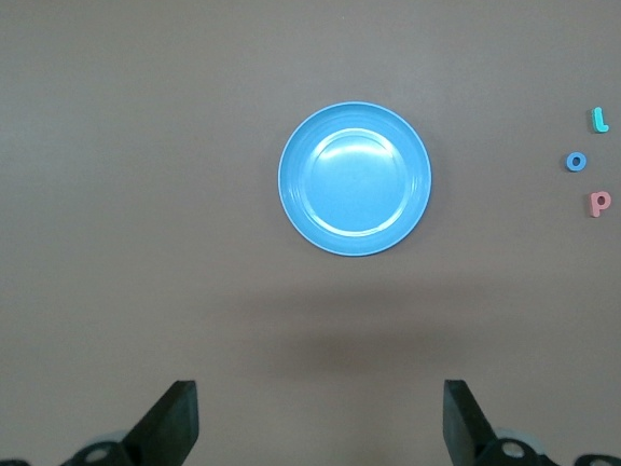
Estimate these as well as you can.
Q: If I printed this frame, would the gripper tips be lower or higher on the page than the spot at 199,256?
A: The gripper tips are lower in the frame.
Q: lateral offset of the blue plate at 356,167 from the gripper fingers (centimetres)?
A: Roughly 2.0 cm to the right.
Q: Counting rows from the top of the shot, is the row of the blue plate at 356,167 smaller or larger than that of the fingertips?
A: The row number is smaller for the blue plate at 356,167.
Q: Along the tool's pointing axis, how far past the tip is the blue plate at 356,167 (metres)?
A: That'd be 0.401 m.
